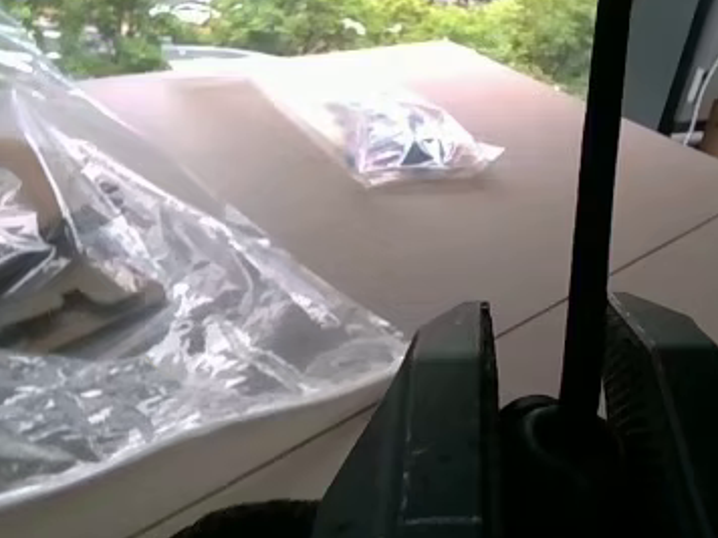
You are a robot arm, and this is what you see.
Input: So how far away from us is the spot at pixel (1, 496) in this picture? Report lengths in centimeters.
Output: Maybe 23.5 cm.
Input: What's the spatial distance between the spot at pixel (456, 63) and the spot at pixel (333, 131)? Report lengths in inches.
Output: I'd say 10.0 in.
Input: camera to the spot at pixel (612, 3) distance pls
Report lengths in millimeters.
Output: Close to 86 mm.
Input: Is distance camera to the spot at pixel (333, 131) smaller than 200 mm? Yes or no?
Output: No.
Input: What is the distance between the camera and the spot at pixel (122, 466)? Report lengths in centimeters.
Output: The depth is 25.2 cm.
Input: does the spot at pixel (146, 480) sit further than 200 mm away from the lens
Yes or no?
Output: Yes.
